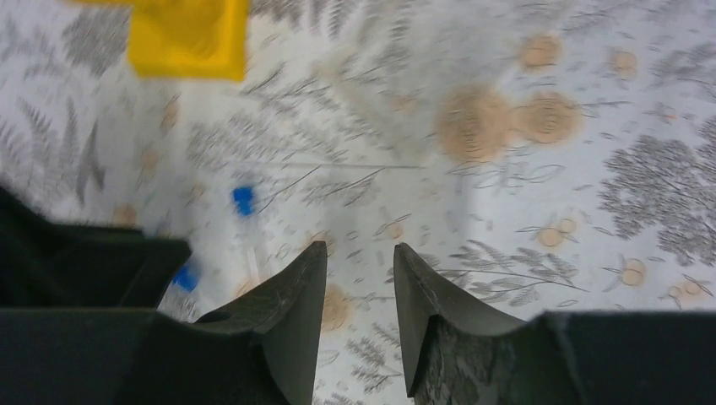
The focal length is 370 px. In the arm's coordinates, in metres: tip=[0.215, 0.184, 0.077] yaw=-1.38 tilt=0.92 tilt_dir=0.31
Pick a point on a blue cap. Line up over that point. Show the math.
Blue cap: pixel (242, 193)
Going straight down, the gripper lands at: (380, 240)
Error right in the picture ~ -0.085 m
Error up in the picture ~ 0.030 m
Picture right, in the arm's axes = (cos(yaw), sin(yaw)) = (cos(-1.38), sin(-1.38)) = (0.190, -0.982)
Picture up, in the arm's axes = (-sin(yaw), cos(yaw)) = (0.982, 0.190)
Move = error right * picture right + error up * picture up = -0.085 * (0.190, -0.982) + 0.030 * (0.982, 0.190) = (0.013, 0.089) m
Goal = tip + move = (0.215, 0.184) + (0.013, 0.089) = (0.228, 0.273) m
Distance to move = sqrt(0.013**2 + 0.089**2) = 0.090 m
Lined up before moving (within 0.02 m)? 0.090 >= 0.02, so no
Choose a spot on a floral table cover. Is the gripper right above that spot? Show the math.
Floral table cover: pixel (555, 214)
Going straight down, the gripper lands at: (380, 240)
Error right in the picture ~ 0.101 m
Error up in the picture ~ 0.015 m
Picture right, in the arm's axes = (cos(yaw), sin(yaw)) = (cos(-1.38), sin(-1.38)) = (0.190, -0.982)
Picture up, in the arm's axes = (-sin(yaw), cos(yaw)) = (0.982, 0.190)
Move = error right * picture right + error up * picture up = 0.101 * (0.190, -0.982) + 0.015 * (0.982, 0.190) = (0.034, -0.096) m
Goal = tip + move = (0.215, 0.184) + (0.034, -0.096) = (0.249, 0.088) m
Distance to move = sqrt(0.034**2 + (-0.096)**2) = 0.102 m
Lined up (within 0.02 m)? 0.102 >= 0.02, so no
